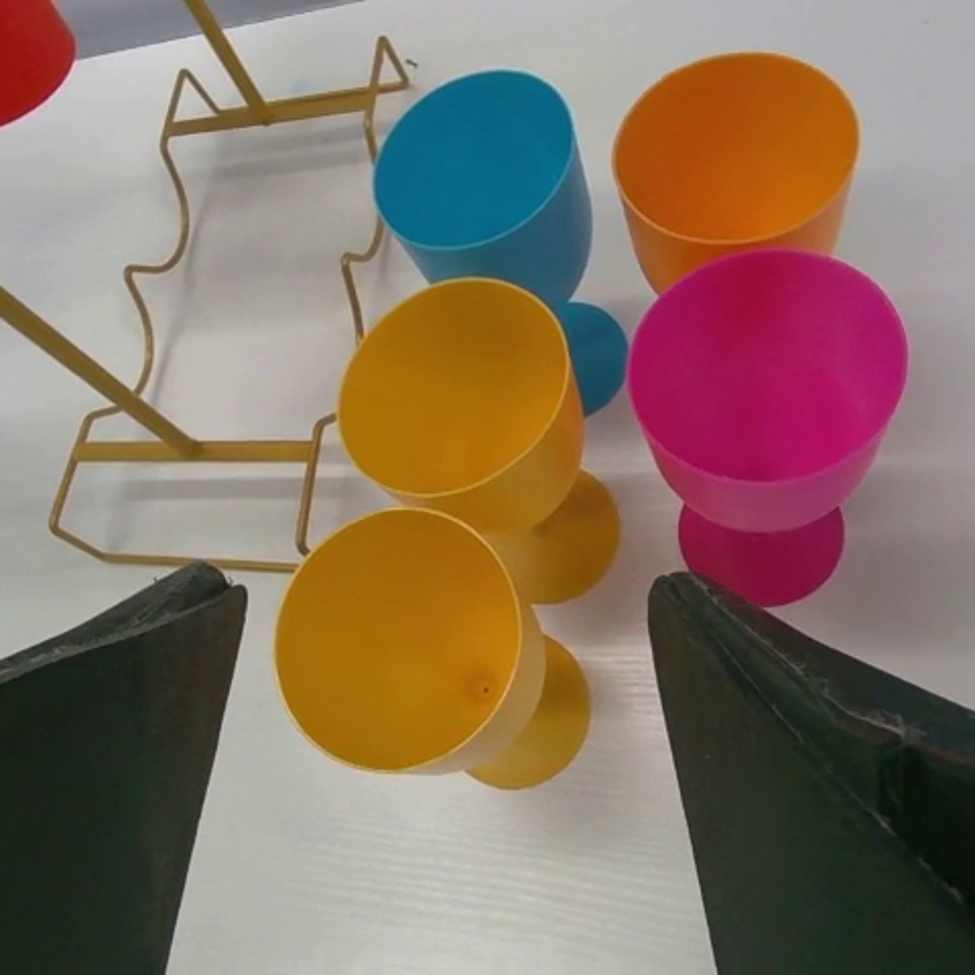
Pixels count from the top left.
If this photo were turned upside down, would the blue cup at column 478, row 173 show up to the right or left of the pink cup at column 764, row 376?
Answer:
right
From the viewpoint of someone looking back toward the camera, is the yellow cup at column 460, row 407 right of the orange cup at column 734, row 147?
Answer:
yes
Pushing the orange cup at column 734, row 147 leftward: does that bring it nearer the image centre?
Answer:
yes
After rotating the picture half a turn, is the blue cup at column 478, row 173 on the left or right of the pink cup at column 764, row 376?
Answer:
right
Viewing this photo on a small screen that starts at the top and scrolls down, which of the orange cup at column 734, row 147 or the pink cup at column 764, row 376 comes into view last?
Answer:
the pink cup
